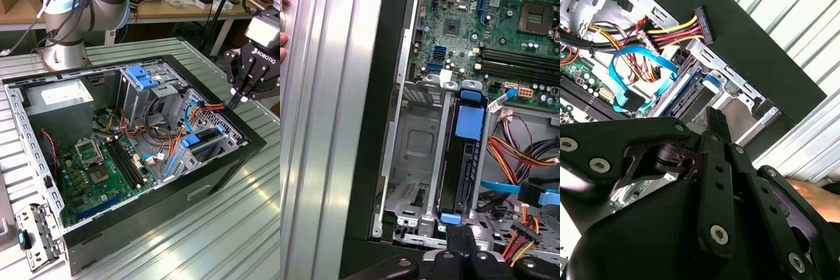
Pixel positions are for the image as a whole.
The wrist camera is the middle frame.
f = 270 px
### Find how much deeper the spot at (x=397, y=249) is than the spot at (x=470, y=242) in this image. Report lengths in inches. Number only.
3.3

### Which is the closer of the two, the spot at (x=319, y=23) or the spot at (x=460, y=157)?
spot at (x=460, y=157)

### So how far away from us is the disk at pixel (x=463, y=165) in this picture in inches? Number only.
8.9

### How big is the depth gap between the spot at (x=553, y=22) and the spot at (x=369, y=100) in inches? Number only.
5.2

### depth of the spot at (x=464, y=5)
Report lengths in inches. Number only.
14.0

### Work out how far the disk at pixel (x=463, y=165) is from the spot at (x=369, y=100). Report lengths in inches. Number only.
3.7

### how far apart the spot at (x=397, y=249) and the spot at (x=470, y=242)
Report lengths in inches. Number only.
3.9

